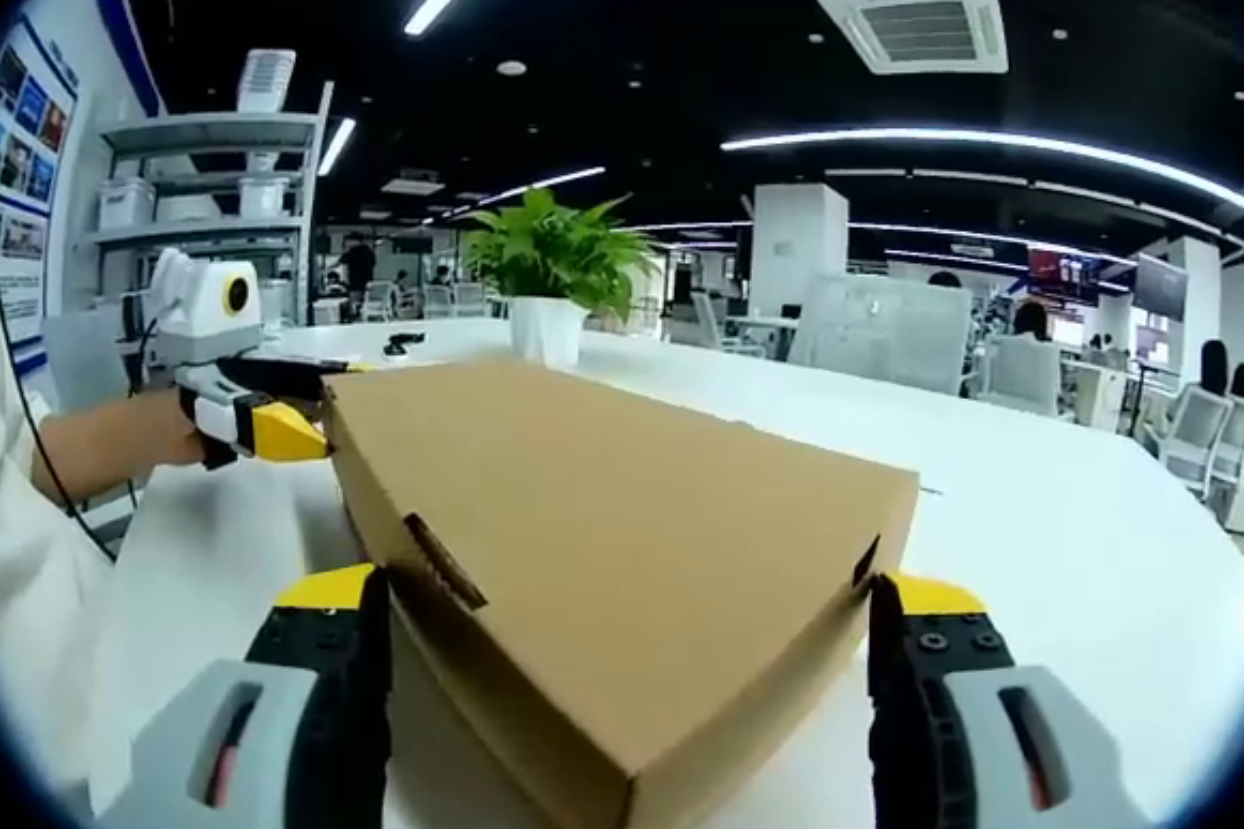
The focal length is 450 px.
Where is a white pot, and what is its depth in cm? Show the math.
Position in the image: (547, 324)
Endpoints: (512, 333), (581, 333)
Apparent span = 581 - 512 = 69 px
Actual span: about 13.1 cm
Distance = focal length * actual span / apparent span = 450 * 13.1 / 69 = 85.4 cm
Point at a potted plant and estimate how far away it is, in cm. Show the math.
Position in the image: (551, 258)
Endpoints: (508, 297), (631, 231)
Apparent span = sqrt((631 - 508)^2 + (297 - 231)^2) = 140 px
Actual span: about 25.8 cm
Distance = focal length * actual span / apparent span = 450 * 25.8 / 140 = 82.9 cm
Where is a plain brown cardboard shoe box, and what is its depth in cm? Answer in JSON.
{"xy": [628, 570], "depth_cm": 9.0}
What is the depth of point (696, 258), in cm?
560.3
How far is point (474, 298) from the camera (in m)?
5.37
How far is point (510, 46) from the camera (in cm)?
251.0
